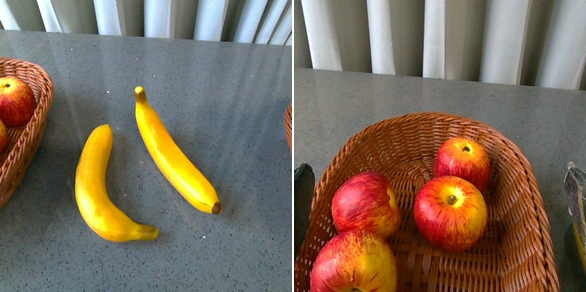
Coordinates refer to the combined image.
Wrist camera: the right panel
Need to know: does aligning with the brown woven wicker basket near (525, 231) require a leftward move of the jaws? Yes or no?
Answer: no
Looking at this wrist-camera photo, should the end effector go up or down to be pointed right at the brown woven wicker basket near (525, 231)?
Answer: down
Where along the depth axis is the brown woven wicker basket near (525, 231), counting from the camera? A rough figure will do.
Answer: approximately 301 millimetres
